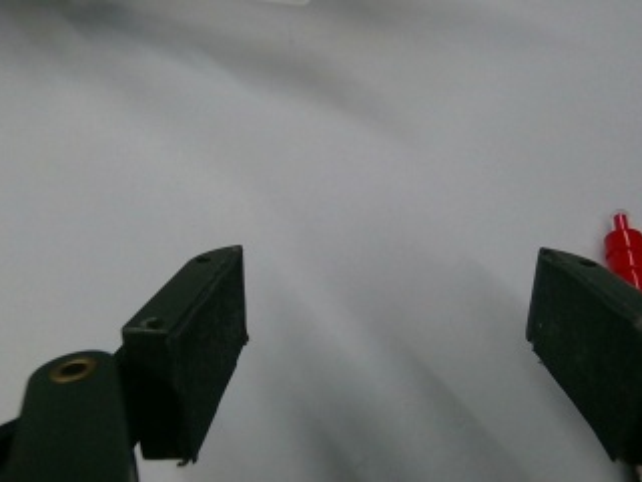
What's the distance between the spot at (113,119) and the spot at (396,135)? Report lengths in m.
0.136 metres

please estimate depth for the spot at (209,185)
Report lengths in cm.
18.2 centimetres

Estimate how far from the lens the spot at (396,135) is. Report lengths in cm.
18.8 centimetres

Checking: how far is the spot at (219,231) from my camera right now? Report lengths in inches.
6.6 inches

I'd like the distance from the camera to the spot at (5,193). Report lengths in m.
0.193 metres

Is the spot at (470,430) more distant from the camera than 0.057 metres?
yep

